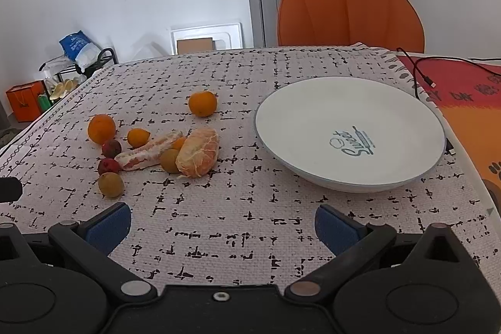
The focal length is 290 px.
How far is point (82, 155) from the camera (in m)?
0.355
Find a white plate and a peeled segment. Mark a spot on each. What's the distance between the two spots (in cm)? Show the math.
White plate: pixel (347, 133), depth ≈ 30.6 cm
Peeled segment: pixel (197, 157), depth ≈ 28.2 cm
Difference across the image ≈ 16.8 cm
Depth difference = 30.6 - 28.2 = 2.4 cm
Total distance = √(difference across the image² + depth difference²) = √(16.8² + 2.4²) = 17.0 cm
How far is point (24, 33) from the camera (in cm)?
190.2
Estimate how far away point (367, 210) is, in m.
0.219
